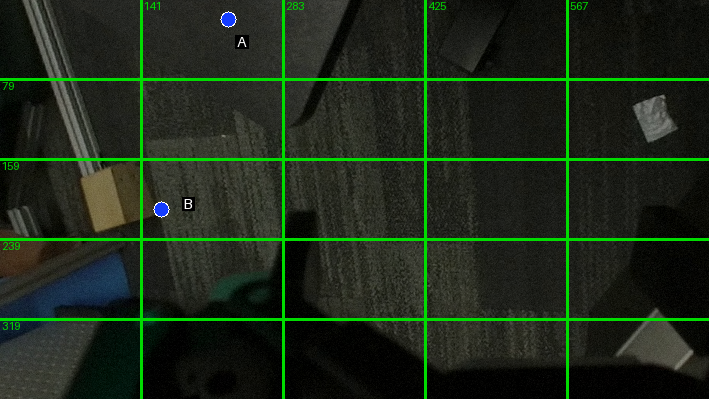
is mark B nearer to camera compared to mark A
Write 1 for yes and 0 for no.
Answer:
0
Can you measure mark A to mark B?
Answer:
1.075 meters
